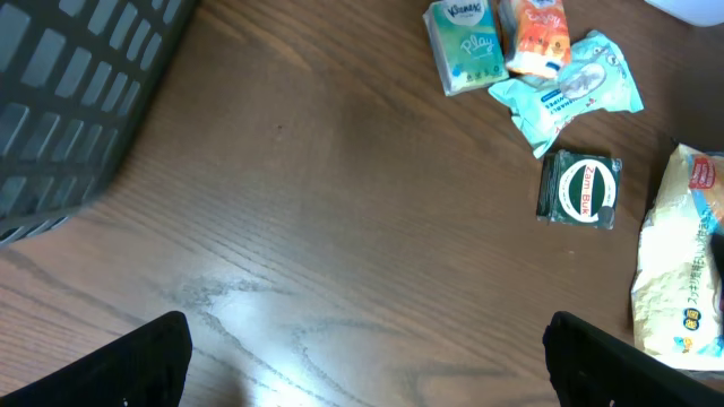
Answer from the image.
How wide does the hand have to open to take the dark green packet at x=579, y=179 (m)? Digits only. 0.065
